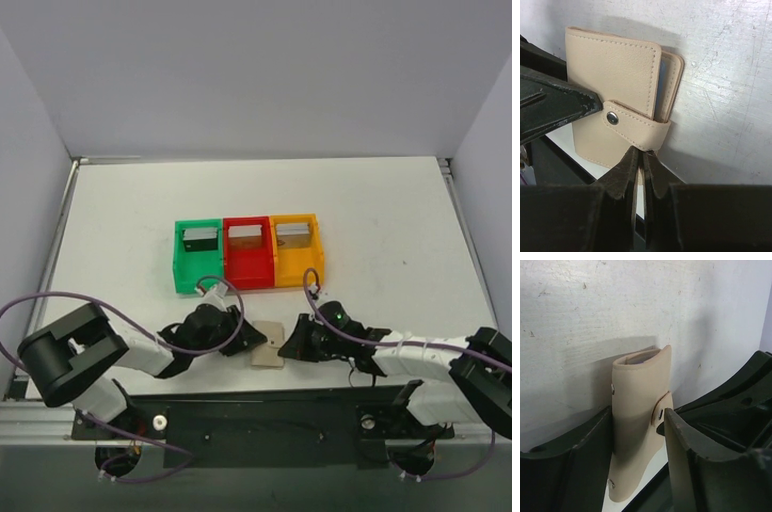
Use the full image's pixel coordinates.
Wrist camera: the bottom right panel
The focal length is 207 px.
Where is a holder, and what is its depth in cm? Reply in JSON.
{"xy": [637, 380], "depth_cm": 12.8}
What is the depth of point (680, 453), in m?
0.071
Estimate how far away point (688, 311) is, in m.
0.211
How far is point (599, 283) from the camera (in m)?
0.119
